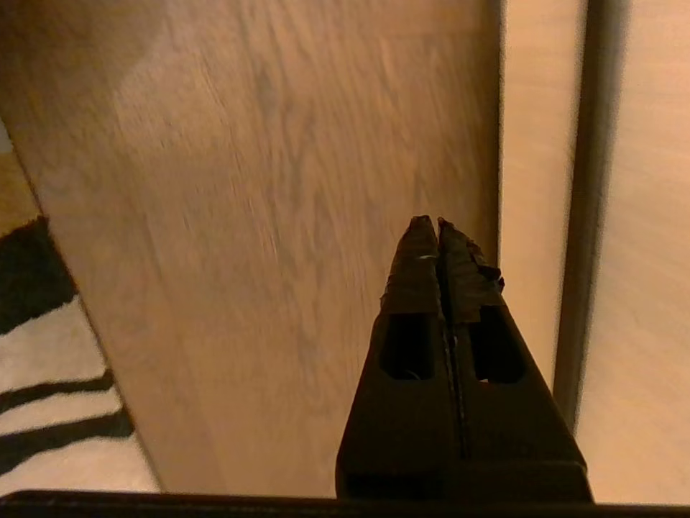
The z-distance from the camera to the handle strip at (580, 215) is 292 mm.
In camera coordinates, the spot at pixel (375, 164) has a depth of 531 mm.
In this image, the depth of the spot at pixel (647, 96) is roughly 228 mm.
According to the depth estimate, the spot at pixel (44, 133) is 469 mm from the camera.
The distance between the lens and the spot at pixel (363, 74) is 493 mm.
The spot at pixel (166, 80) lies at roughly 467 mm from the camera.
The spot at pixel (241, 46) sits 465 mm from the camera.
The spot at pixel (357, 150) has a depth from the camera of 523 mm.
